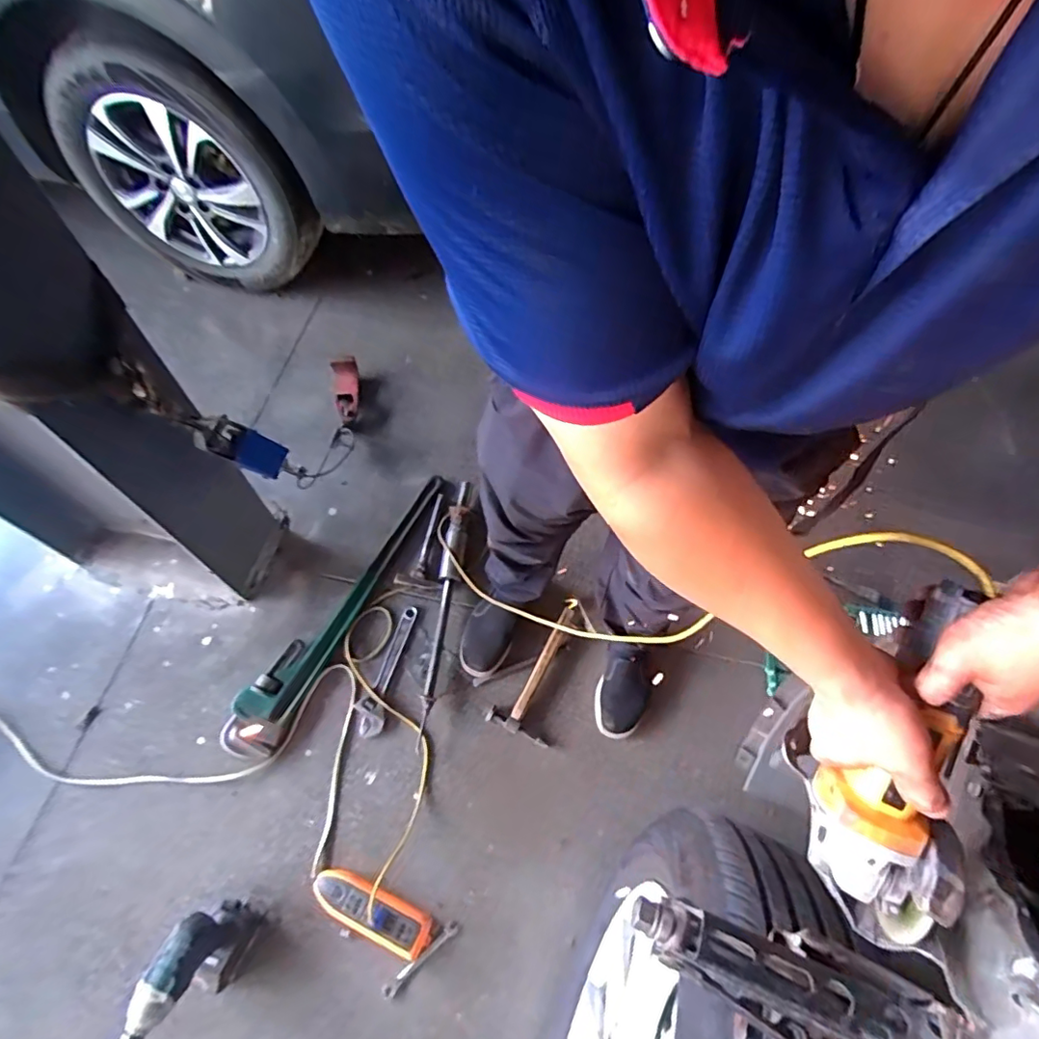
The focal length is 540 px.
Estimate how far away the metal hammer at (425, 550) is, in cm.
135.0
